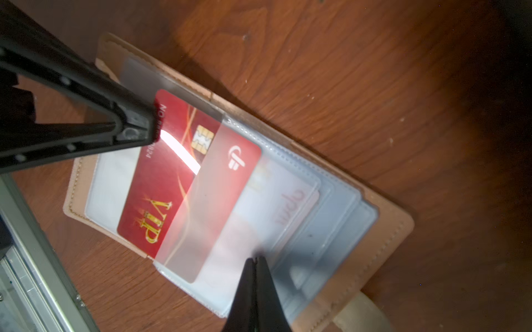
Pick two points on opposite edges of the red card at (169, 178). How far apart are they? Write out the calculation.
Actual size ≈ 3.2 cm
Opposite edges: (137, 164), (189, 188)
Apparent size = √((189 - 137)² + (188 - 164)²) = 57 px
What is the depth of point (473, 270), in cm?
7.4
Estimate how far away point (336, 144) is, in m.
0.083
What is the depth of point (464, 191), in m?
0.071
